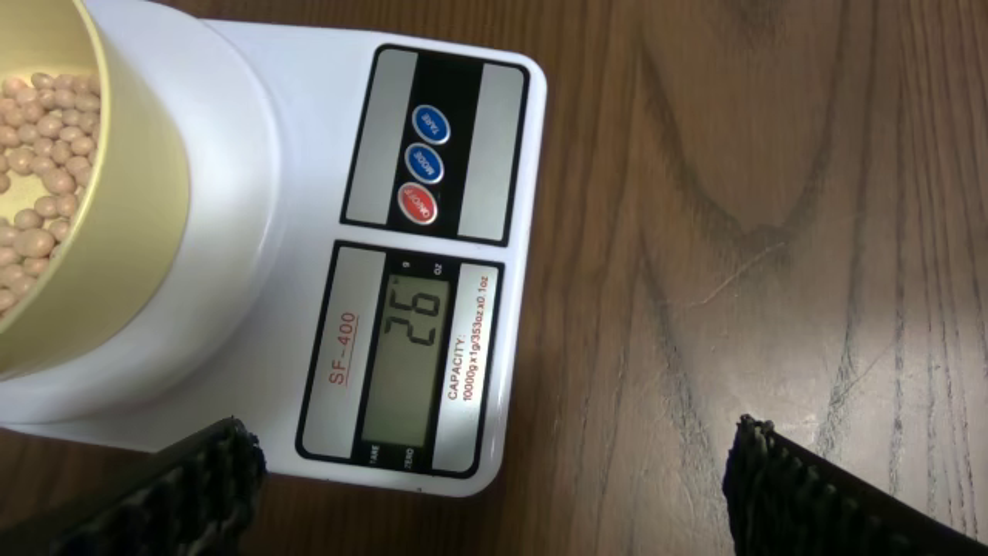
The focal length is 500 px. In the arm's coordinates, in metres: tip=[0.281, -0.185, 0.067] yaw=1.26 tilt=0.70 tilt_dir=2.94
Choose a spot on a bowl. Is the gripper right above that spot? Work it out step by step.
Bowl: pixel (98, 284)
Going straight down, the gripper lands at: (515, 433)
Gap right in the picture ≈ -0.092 m
Gap up in the picture ≈ 0.035 m
Picture right, in the arm's axes = (cos(yaw), sin(yaw)) = (cos(1.26), sin(1.26)) = (0.306, 0.952)
Picture up, in the arm's axes = (-sin(yaw), cos(yaw)) = (-0.952, 0.306)
Move = gap right × picture right + gap up × picture up = -0.092 × (0.306, 0.952) + 0.035 × (-0.952, 0.306) = (-0.061, -0.077) m
Goal = tip + move = (0.281, -0.185) + (-0.061, -0.077) = (0.220, -0.262) m
Length of the move = √((-0.061)² + (-0.077)²) = 0.098 m
Lined up (within 0.02 m)? 0.098 ≥ 0.02, so no
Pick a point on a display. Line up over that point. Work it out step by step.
Display: pixel (417, 295)
Going straight down, the gripper lands at: (515, 433)
Gap right in the picture ≈ -0.031 m
Gap up in the picture ≈ 0.043 m
Picture right, in the arm's axes = (cos(yaw), sin(yaw)) = (cos(1.26), sin(1.26)) = (0.306, 0.952)
Picture up, in the arm's axes = (-sin(yaw), cos(yaw)) = (-0.952, 0.306)
Move = gap right × picture right + gap up × picture up = -0.031 × (0.306, 0.952) + 0.043 × (-0.952, 0.306) = (-0.050, -0.016) m
Goal = tip + move = (0.281, -0.185) + (-0.050, -0.016) = (0.231, -0.201) m
Length of the move = √((-0.050)² + (-0.016)²) = 0.052 m
Lined up already (within 0.02 m)? 0.052 ≥ 0.02, so no
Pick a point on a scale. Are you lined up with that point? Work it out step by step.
Scale: pixel (324, 326)
Going straight down, the gripper lands at: (515, 433)
Gap right in the picture ≈ -0.060 m
Gap up in the picture ≈ 0.032 m
Picture right, in the arm's axes = (cos(yaw), sin(yaw)) = (cos(1.26), sin(1.26)) = (0.306, 0.952)
Picture up, in the arm's axes = (-sin(yaw), cos(yaw)) = (-0.952, 0.306)
Move = gap right × picture right + gap up × picture up = -0.060 × (0.306, 0.952) + 0.032 × (-0.952, 0.306) = (-0.049, -0.047) m
Goal = tip + move = (0.281, -0.185) + (-0.049, -0.047) = (0.232, -0.232) m
Length of the move = √((-0.049)² + (-0.047)²) = 0.068 m
Lined up (within 0.02 m)? 0.068 ≥ 0.02, so no
